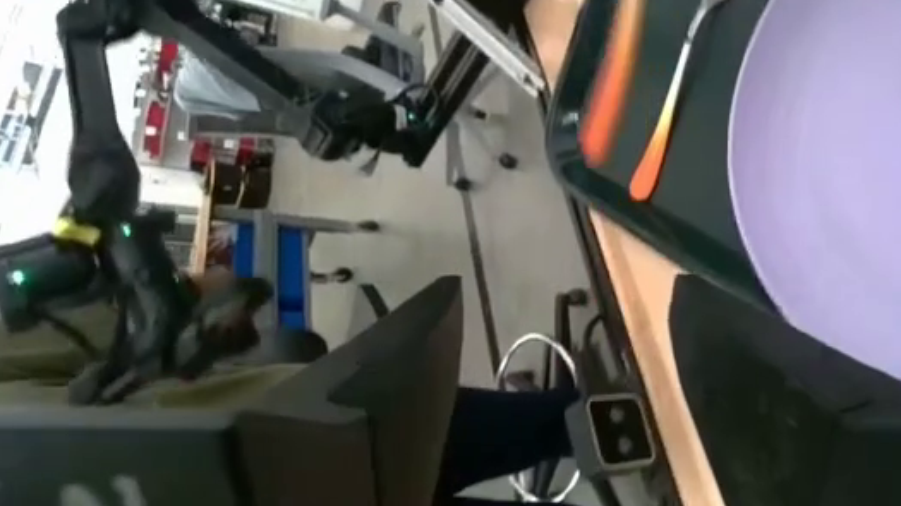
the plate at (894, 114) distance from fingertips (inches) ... 9.4
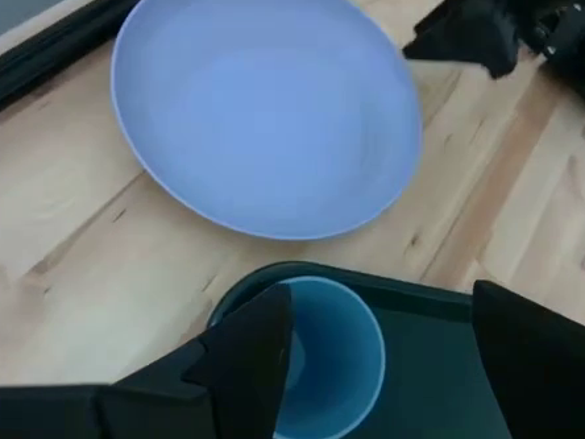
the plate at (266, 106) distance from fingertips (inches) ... 12.0
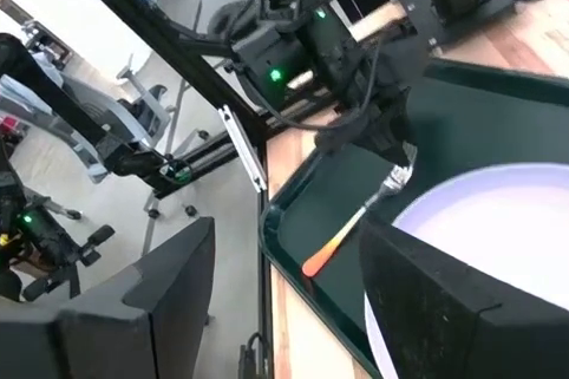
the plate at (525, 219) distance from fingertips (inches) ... 13.9
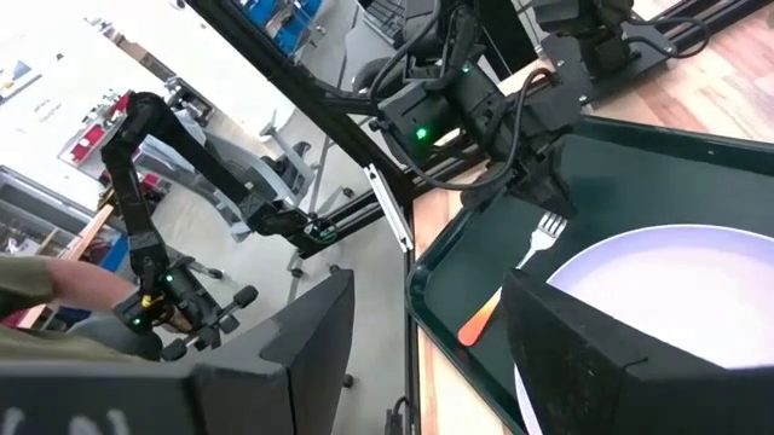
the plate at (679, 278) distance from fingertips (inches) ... 14.0
